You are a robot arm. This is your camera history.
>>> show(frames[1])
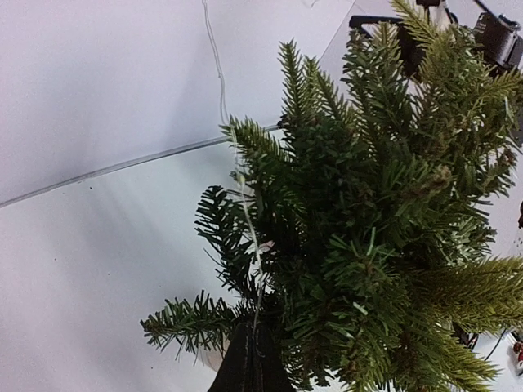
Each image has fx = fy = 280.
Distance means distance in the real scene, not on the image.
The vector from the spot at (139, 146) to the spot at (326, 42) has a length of 0.58 metres.
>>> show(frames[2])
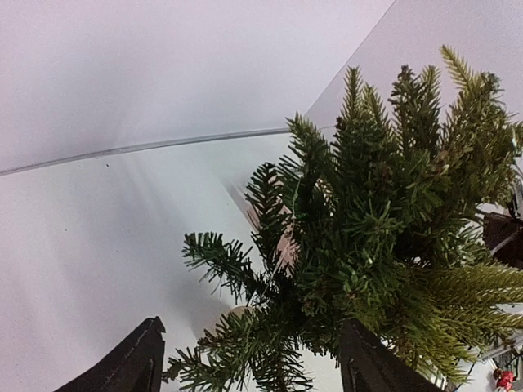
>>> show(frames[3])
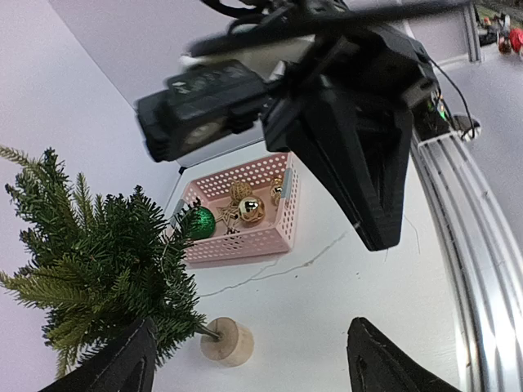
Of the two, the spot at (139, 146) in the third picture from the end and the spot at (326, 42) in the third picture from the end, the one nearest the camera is the spot at (139, 146) in the third picture from the end.
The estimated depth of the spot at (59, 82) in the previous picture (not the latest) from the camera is 0.30 metres.
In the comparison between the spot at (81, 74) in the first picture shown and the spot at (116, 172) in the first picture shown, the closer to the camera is the spot at (81, 74) in the first picture shown.
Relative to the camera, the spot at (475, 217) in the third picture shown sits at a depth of 0.33 metres.
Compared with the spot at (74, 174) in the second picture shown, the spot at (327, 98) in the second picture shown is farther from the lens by 0.44 metres.
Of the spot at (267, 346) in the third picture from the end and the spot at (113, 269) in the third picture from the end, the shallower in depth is the spot at (267, 346) in the third picture from the end.
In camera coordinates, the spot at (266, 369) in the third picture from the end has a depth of 0.06 metres.
